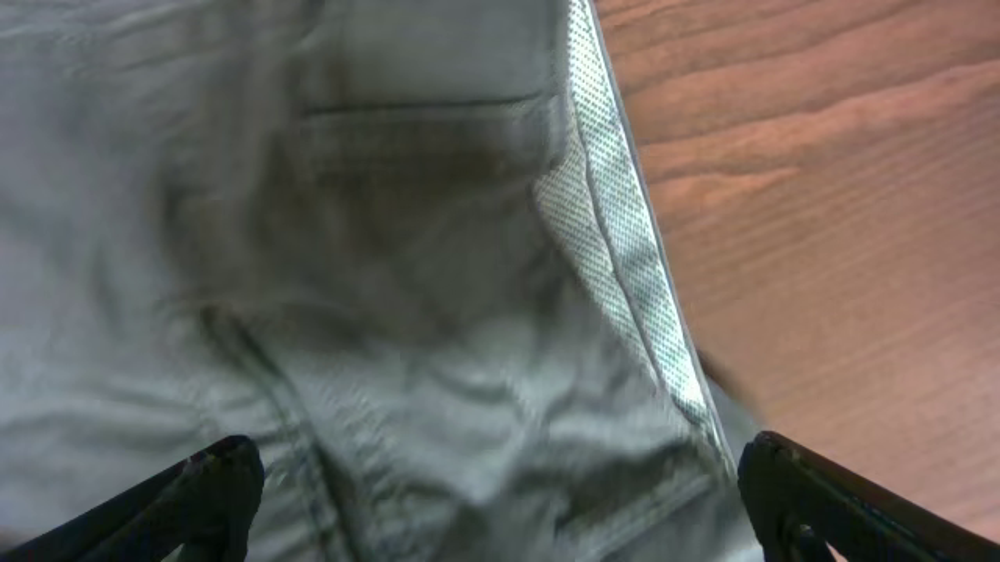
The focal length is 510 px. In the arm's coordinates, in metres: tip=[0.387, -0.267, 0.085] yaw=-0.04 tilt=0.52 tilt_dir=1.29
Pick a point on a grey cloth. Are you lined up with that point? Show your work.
Grey cloth: pixel (328, 267)
Where the gripper would land: (466, 386)
Gap right in the picture ≈ -0.049 m
Gap up in the picture ≈ 0.042 m
Picture right, in the arm's axes = (cos(yaw), sin(yaw)) = (cos(-0.04), sin(-0.04)) = (0.999, -0.040)
Picture up, in the arm's axes = (-sin(yaw), cos(yaw)) = (0.040, 0.999)
Move = gap right × picture right + gap up × picture up = -0.049 × (0.999, -0.040) + 0.042 × (0.040, 0.999) = (-0.047, 0.044) m
Goal = tip + move = (0.387, -0.267) + (-0.047, 0.044) = (0.340, -0.223) m
Distance to move = √((-0.047)² + 0.044²) = 0.064 m
Lined up (within 0.02 m)? 0.064 ≥ 0.02, so no
